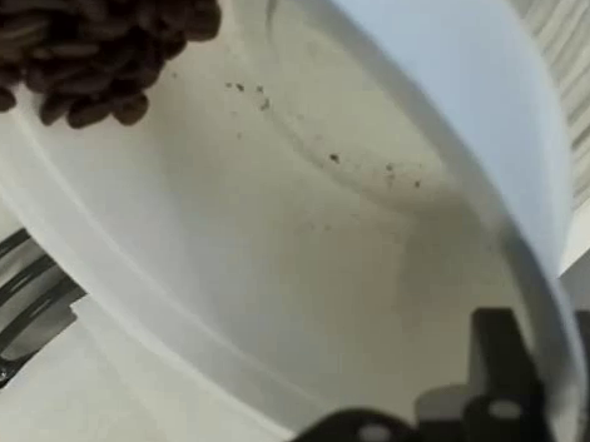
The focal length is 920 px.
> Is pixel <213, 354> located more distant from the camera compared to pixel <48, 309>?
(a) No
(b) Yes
(a) No
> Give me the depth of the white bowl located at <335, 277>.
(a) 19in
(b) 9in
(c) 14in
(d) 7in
(b) 9in
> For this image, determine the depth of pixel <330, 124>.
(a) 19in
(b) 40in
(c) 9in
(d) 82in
(c) 9in
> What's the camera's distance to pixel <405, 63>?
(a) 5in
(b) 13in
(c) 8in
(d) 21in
(a) 5in
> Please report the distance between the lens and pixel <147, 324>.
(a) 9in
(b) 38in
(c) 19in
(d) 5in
(a) 9in
